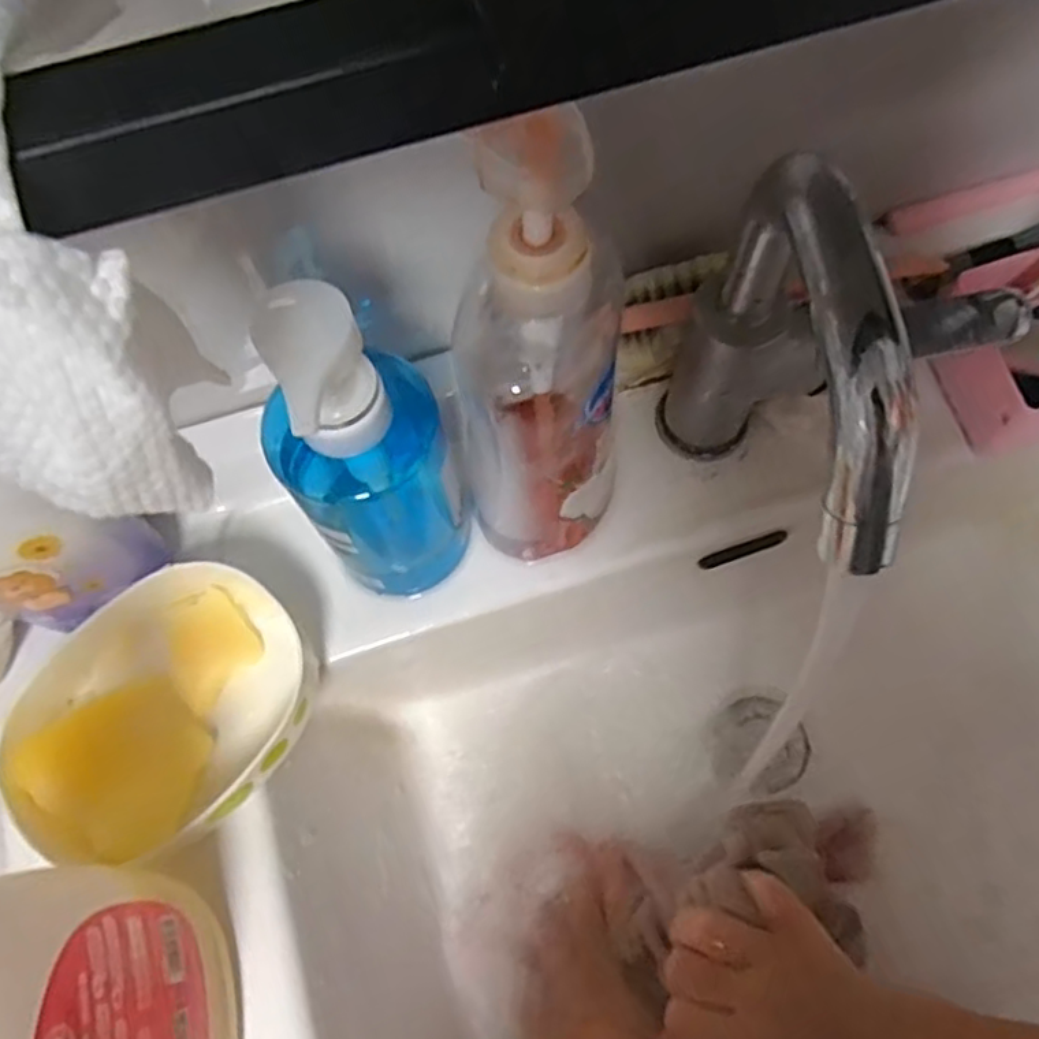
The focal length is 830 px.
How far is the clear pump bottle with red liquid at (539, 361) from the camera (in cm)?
32.7
